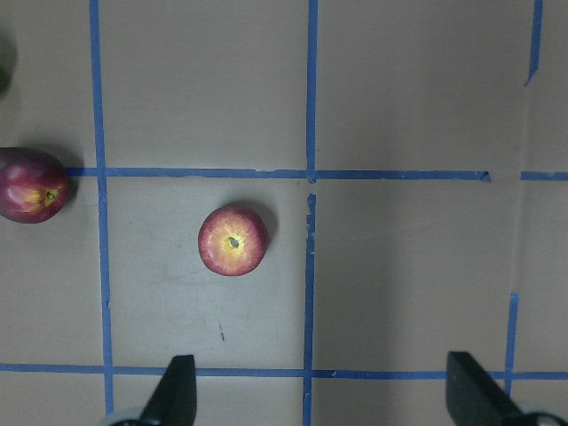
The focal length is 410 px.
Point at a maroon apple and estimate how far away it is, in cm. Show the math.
Location: (30, 185)
Endpoints: (35, 150), (35, 223)
Size in the image = 223 - 150 = 73 px
True size ~ 7.7 cm
Distance = focal length * true size / size in the image = 410 * 7.7 / 73 = 43.2 cm
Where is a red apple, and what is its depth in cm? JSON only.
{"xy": [232, 240], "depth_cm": 42.1}
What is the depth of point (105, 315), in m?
0.49
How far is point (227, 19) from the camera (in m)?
0.45
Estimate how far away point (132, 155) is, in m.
0.47
